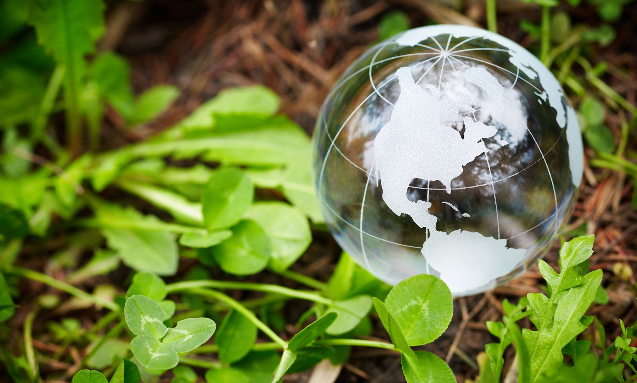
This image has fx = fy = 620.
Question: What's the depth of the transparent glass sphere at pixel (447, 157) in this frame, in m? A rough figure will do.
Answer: 0.13 m.

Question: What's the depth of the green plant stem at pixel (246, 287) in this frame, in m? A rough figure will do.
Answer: 0.17 m.

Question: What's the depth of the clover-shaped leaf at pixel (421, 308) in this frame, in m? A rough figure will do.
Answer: 0.14 m.

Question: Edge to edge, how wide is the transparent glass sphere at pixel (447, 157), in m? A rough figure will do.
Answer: 0.06 m.

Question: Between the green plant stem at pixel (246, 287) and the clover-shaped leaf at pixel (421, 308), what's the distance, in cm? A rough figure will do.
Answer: 5 cm.

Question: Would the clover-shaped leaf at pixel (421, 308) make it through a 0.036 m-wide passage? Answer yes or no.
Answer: Yes.

